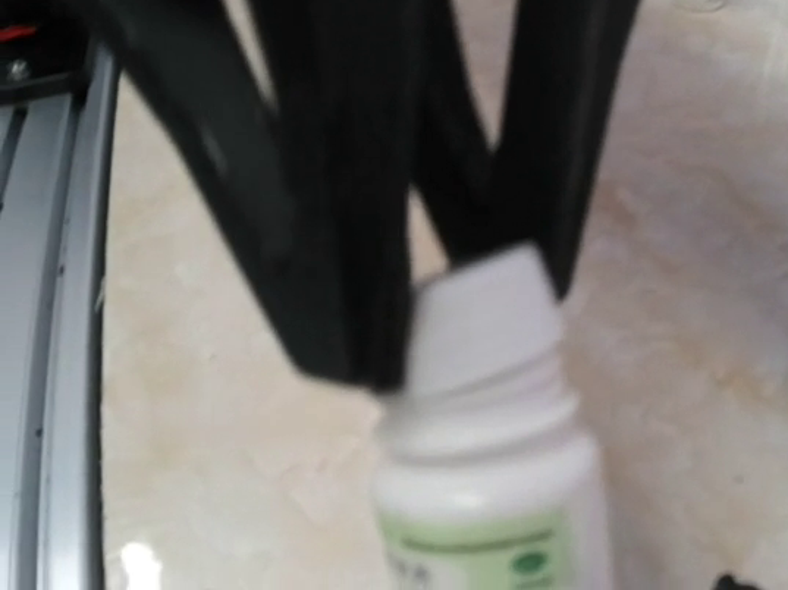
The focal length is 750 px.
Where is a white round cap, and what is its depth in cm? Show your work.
Pixel: (487, 317)
Endpoints: (451, 273), (493, 376)
Apparent span = √((493 - 451)² + (376 - 273)²) = 111 px
Real span ≈ 1.2 cm
Distance = focal length · real span / apparent span = 750 · 1.2 / 111 = 8.1 cm
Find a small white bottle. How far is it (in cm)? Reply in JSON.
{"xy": [490, 498], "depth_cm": 7.7}
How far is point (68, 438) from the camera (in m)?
0.192
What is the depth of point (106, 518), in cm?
17.3
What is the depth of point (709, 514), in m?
0.178
